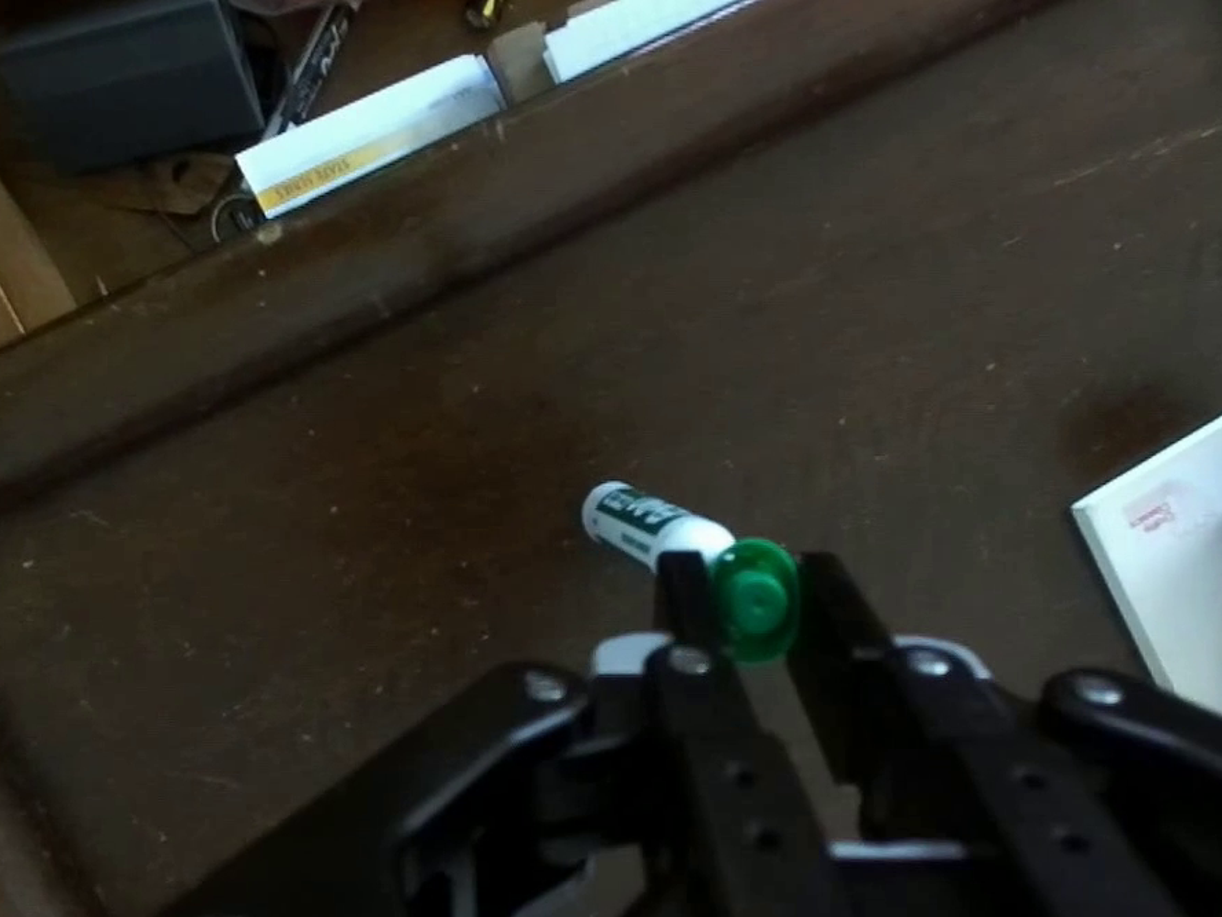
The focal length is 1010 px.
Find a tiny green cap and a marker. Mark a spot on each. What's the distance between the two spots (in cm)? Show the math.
Tiny green cap: pixel (753, 573), depth: about 16.2 cm
Marker: pixel (758, 635), depth: about 16.3 cm
Offset across the image: about 1.0 cm
Depth offset = 16.3 - 16.2 = 0.1 cm
Straight-line distance = sqrt(offset across the image^2 + depth offset^2) = sqrt(1.0^2 + 0.1^2) = 1.0 cm
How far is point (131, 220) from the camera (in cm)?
36.7
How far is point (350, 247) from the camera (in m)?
0.256
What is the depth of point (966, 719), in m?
0.112
